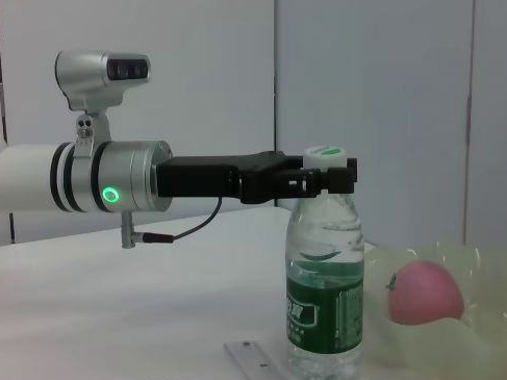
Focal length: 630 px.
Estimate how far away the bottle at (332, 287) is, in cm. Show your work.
Real size: about 5.7 cm
Opposite edges: (287, 287), (362, 287)
Size in pixels = 362 - 287 = 75 px
Depth = focal length * real size / size in pixels = 630 * 5.7 / 75 = 47.9 cm
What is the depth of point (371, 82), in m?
0.802
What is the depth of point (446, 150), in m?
0.698
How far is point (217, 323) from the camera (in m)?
0.603
